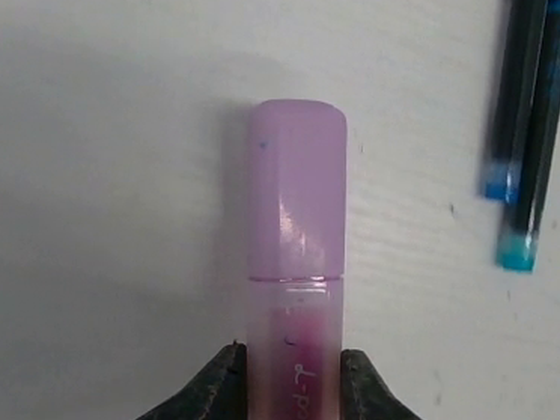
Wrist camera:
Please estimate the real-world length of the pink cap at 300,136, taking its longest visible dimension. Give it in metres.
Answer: 0.040 metres
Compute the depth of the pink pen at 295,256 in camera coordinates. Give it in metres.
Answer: 0.135 metres
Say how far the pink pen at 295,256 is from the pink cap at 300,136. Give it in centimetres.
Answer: 2.7 centimetres
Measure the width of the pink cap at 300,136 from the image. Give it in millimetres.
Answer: 22 millimetres
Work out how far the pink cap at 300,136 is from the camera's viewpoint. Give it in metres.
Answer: 0.132 metres
